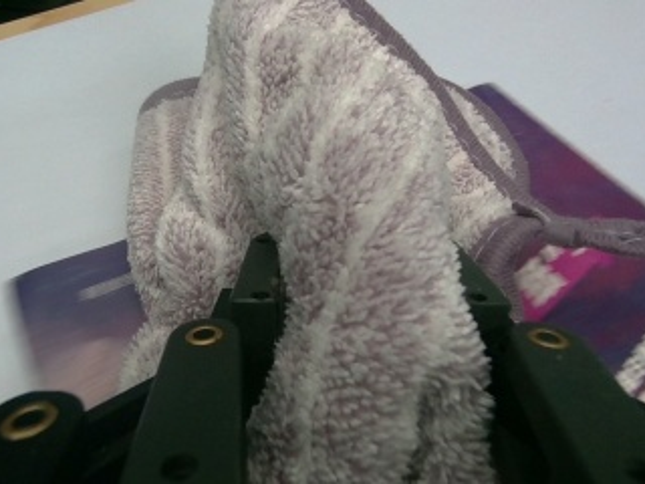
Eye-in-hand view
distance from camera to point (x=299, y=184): 0.079 m
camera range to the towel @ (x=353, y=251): 0.072 m
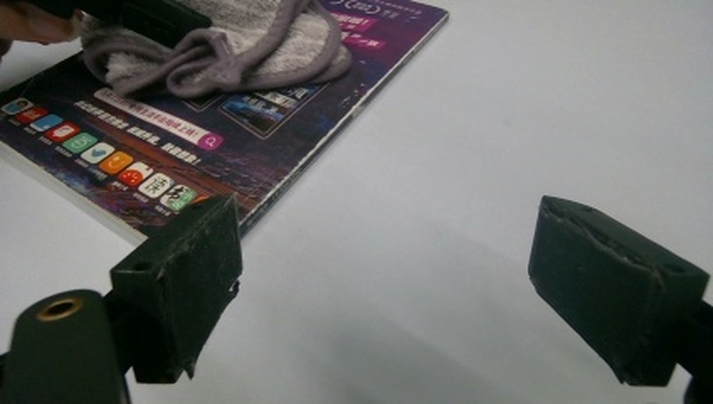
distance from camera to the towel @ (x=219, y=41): 0.186 m
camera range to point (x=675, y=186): 0.169 m
